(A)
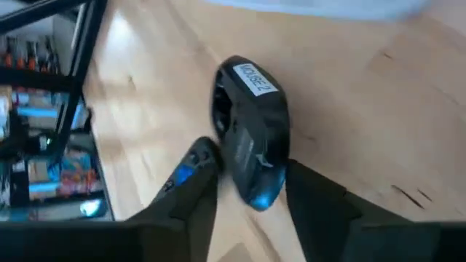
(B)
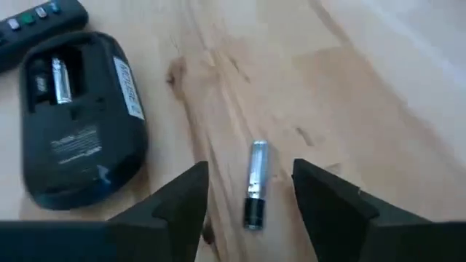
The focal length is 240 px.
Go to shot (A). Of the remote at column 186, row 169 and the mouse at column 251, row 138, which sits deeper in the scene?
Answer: The remote
